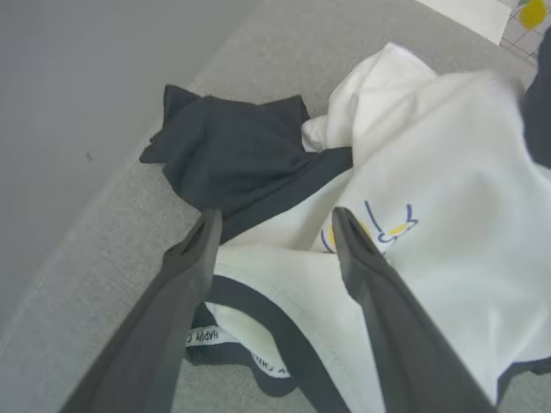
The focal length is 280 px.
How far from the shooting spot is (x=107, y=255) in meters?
0.177

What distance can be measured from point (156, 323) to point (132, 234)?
0.424 feet

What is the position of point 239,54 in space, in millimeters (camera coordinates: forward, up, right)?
(215, 119, -28)

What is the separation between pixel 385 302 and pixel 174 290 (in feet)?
0.178

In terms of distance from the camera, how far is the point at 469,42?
0.760 feet

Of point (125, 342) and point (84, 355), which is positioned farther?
point (84, 355)

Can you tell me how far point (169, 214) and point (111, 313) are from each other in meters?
0.068

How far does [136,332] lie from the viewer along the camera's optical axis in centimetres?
6.2

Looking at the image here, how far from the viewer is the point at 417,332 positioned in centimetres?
6.3

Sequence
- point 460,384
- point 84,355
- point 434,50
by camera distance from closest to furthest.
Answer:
point 460,384 → point 84,355 → point 434,50

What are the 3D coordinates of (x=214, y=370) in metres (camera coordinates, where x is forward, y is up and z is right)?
(0.163, -0.094, -0.035)

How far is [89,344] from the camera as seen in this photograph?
167 millimetres

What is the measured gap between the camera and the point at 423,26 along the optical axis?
23.2 centimetres

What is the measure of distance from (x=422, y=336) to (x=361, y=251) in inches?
1.18

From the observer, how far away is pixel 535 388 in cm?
17.3

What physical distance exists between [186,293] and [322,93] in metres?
0.180

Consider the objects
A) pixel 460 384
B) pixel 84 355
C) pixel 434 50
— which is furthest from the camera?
pixel 434 50

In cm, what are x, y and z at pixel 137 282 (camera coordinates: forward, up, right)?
(17.1, -4.6, -8.4)

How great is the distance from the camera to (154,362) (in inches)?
2.38

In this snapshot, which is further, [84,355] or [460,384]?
[84,355]

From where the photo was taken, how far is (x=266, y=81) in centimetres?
20.9

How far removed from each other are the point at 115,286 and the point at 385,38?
0.269m

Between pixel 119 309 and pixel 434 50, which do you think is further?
pixel 434 50
